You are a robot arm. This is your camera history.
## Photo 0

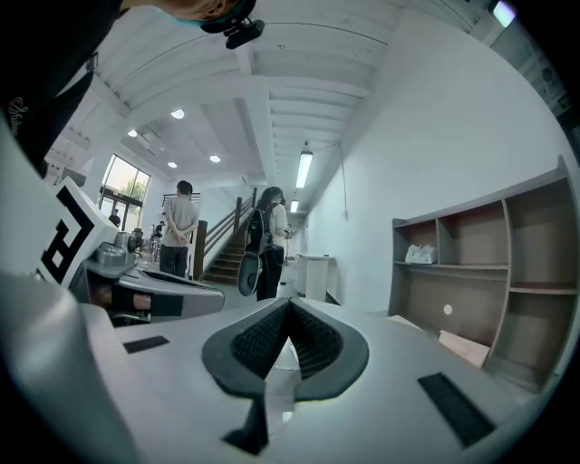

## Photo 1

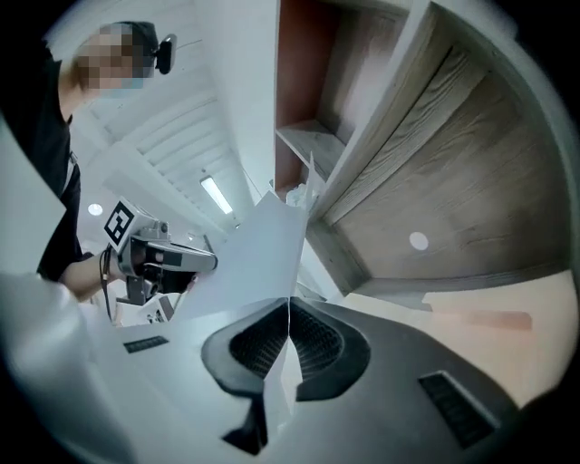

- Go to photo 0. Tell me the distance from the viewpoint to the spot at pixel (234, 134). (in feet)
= 7.4
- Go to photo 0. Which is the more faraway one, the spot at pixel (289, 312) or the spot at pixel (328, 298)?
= spot at pixel (328, 298)
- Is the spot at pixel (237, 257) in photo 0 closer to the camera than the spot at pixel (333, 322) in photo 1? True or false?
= false
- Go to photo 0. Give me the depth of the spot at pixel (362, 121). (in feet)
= 4.0
